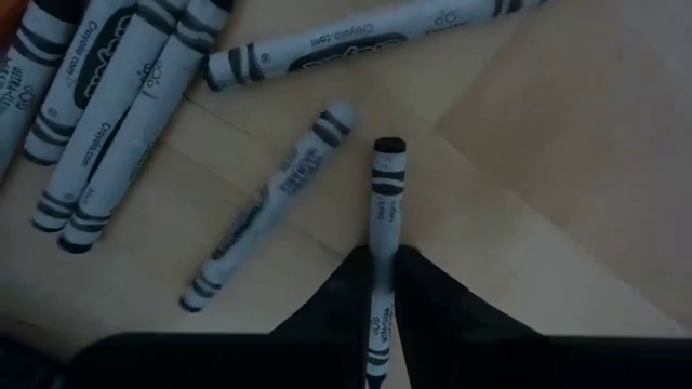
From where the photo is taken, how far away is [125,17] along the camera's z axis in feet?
0.259

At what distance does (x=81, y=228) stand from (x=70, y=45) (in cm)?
4.8

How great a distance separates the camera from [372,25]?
0.079 m

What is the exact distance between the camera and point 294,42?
0.081 metres

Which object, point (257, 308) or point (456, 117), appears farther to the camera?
point (257, 308)

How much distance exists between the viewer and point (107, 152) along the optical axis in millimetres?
90

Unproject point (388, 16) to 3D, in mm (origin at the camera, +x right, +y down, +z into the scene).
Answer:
(9, -40, 79)

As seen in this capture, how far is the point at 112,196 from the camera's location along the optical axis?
0.094m

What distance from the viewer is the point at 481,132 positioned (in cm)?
9.2

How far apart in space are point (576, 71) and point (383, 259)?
0.226ft

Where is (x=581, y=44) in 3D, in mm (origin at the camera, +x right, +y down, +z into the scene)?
(56, -36, 84)

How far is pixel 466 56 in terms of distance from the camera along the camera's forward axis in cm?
8.5

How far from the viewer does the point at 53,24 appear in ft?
0.260

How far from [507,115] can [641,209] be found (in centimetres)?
4.9

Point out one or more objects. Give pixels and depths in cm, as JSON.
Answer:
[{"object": "crayon", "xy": [383, 226], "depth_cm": 9.6}, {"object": "loose crayons", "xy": [119, 97], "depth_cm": 8.5}]

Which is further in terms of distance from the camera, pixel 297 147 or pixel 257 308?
pixel 257 308

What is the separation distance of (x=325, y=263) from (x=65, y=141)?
3.01 inches

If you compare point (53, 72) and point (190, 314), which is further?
point (190, 314)
